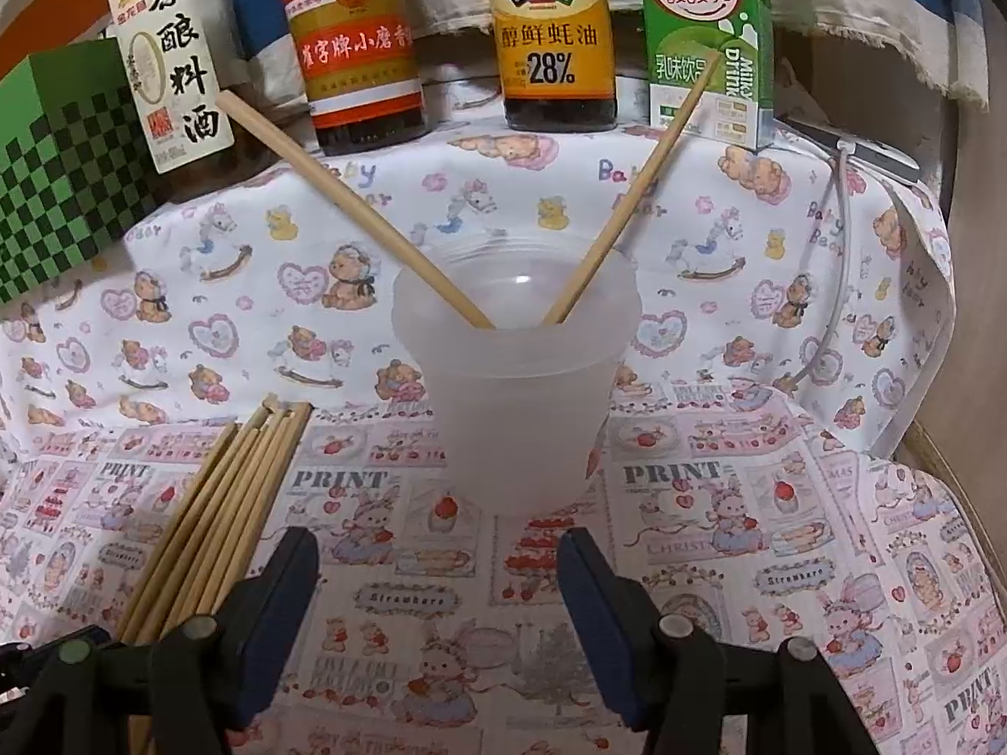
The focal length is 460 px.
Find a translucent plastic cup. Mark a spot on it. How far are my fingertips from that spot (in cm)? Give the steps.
Where the fingertips would meet: at (442, 542), depth ≈ 12.9 cm
Translucent plastic cup: at (518, 398), depth ≈ 15.2 cm
Forward = object depth - fingertip depth = 15.2 - 12.9 = 2.3 cm
Right of the fingertips ≈ 2.6 cm
Down from the fingertips ≈ -4.2 cm
Total distance = sqrt(forward^2 + right^2 + down^2) = sqrt(2.3^2 + 2.6^2 + (-4.2)^2) = 5.4 cm
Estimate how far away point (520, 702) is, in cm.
14.2
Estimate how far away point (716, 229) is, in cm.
19.1
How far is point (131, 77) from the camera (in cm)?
16.5
